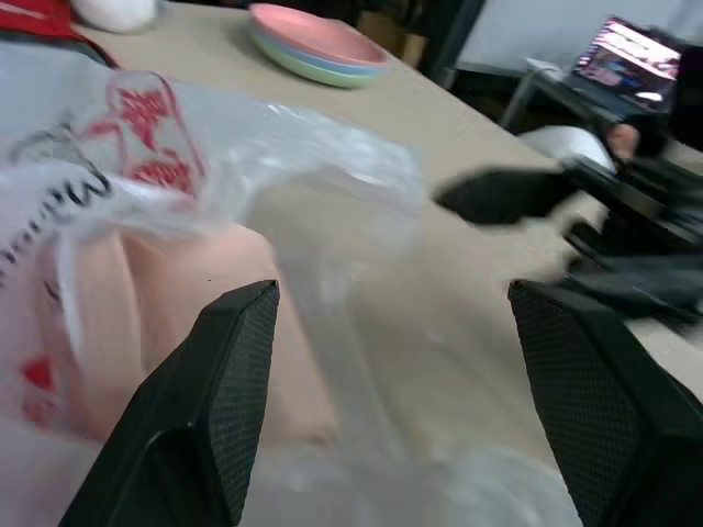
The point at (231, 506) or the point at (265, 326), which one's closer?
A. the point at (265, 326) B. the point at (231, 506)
B
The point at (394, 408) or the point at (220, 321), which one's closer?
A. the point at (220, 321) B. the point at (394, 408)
A
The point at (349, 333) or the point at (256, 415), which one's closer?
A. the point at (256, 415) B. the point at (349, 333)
A
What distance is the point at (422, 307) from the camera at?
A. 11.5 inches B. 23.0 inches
A
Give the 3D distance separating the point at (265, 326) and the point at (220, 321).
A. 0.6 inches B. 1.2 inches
A
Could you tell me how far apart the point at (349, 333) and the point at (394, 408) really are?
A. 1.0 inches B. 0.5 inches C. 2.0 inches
C
